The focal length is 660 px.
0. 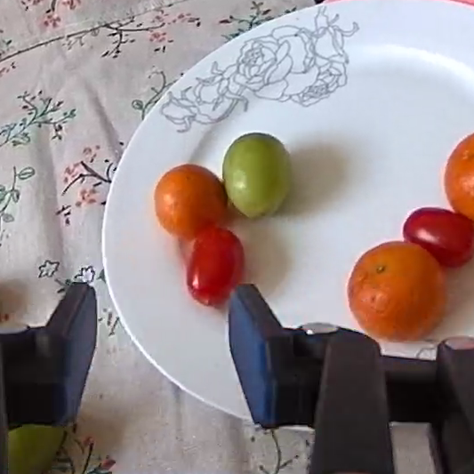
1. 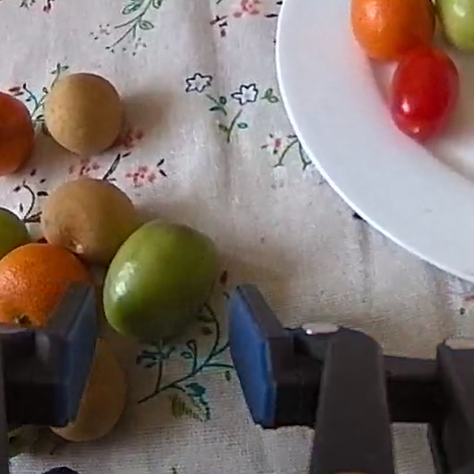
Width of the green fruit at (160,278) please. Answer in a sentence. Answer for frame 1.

The physical width of the green fruit at (160,278) comes out to 27mm.

